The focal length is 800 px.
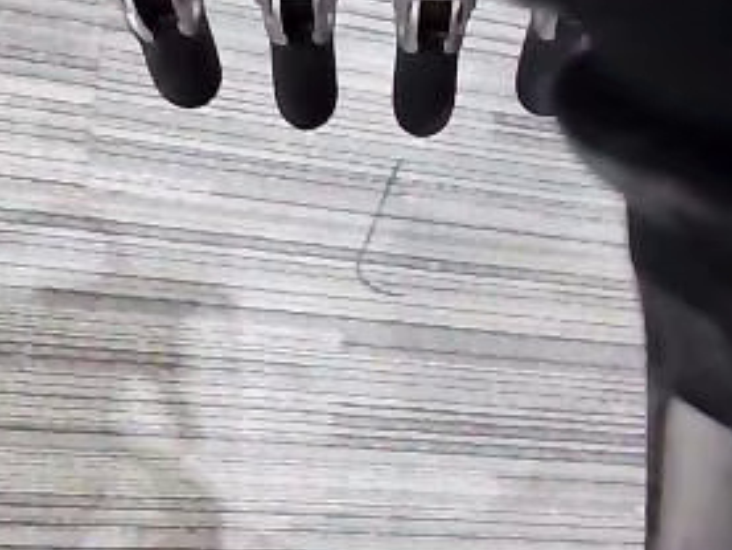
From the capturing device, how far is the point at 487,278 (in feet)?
2.003

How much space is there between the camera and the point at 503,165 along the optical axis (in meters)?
0.630

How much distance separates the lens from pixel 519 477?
23.12 inches

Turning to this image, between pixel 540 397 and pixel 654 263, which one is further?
pixel 540 397

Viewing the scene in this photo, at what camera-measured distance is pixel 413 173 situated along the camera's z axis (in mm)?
614

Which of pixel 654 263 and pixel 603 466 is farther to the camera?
pixel 603 466

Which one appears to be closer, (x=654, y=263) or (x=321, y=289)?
(x=654, y=263)

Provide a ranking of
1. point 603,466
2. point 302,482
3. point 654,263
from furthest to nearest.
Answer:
point 603,466, point 302,482, point 654,263

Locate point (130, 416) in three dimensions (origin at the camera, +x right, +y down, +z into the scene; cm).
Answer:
(-15.9, 9.6, 54.2)

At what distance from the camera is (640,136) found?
0.214ft

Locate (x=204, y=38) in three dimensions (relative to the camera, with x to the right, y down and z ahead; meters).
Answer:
(-0.033, -0.049, 0.169)

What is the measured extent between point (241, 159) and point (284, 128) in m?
0.040

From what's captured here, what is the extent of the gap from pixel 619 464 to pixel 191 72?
52.3 centimetres

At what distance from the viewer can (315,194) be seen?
0.595 m

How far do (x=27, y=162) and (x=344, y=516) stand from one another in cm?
32.8

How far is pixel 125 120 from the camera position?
22.67 inches

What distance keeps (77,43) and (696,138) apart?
584mm

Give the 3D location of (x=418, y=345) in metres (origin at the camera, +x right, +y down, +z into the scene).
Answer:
(0.039, 0.052, 0.591)

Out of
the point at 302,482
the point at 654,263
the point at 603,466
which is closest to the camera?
the point at 654,263

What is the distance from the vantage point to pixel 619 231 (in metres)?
0.637

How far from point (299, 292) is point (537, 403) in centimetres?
19.9

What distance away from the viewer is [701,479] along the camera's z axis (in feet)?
0.267

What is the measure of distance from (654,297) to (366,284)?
1.705 ft
